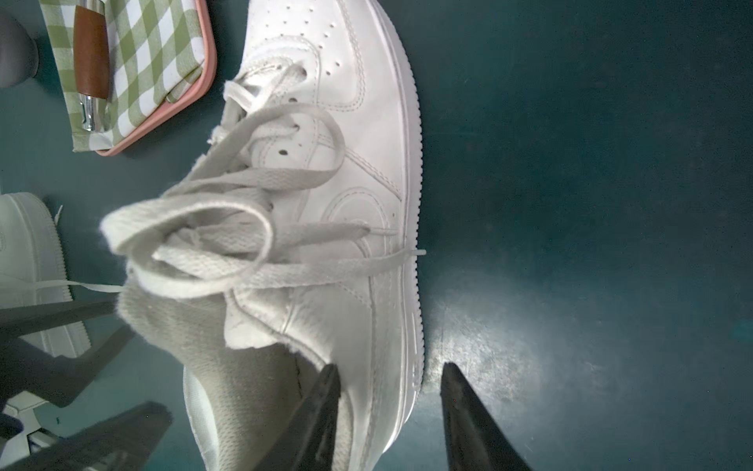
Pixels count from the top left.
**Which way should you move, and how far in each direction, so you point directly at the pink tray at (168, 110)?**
To line the gripper up with the pink tray, it should move 20.2 cm to the left and 7.2 cm up.

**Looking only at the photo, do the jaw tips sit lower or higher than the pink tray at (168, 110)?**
The jaw tips are lower in the photo.

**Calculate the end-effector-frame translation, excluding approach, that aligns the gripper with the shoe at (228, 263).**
To line the gripper up with the shoe at (228, 263), it should move 5.4 cm to the left and 3.7 cm up.

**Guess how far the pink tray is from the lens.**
Seen from the camera, the pink tray lies at a depth of 24.9 cm.

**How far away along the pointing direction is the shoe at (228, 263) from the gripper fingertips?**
The gripper's remaining advance to be level with the shoe at (228, 263) is 1.6 cm.

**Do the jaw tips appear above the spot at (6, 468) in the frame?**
Yes.

